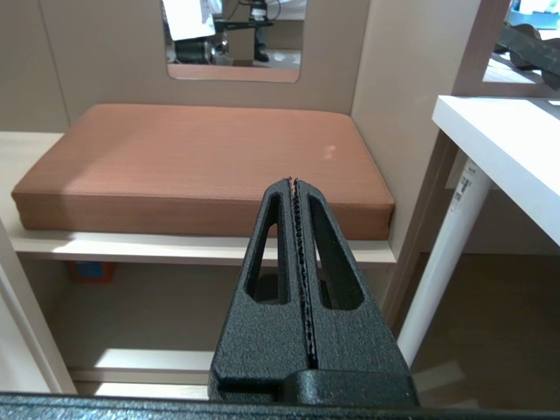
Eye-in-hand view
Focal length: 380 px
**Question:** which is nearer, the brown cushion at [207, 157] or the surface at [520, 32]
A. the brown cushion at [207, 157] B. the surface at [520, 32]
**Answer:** B.

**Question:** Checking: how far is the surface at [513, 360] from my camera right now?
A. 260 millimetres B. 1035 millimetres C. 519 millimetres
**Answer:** B.

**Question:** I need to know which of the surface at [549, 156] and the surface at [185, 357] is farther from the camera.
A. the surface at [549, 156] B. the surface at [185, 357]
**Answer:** B.

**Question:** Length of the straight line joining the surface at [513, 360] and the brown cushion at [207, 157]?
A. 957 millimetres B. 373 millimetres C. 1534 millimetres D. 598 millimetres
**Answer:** A.

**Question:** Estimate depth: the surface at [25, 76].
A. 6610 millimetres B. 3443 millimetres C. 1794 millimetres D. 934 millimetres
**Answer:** D.

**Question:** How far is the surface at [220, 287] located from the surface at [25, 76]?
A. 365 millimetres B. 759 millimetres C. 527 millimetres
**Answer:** B.

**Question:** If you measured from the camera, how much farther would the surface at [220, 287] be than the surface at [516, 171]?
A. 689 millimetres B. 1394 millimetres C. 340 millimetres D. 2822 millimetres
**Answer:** A.

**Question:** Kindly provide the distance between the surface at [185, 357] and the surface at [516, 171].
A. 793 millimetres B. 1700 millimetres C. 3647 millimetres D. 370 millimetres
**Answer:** A.

